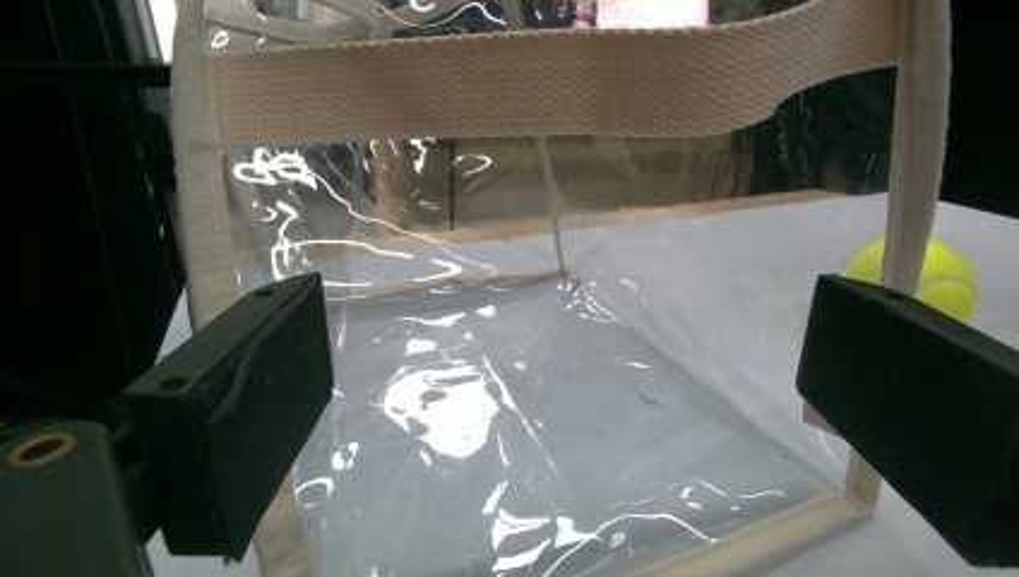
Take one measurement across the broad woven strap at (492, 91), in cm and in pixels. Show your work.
Real size ≈ 17.6 cm
Endpoints: (220, 115), (898, 56)
Size in pixels = √((898 - 220)² + (115 - 56)²) = 681 px
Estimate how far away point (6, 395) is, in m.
1.070
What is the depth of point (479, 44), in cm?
12.4
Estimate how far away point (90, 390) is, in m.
1.176
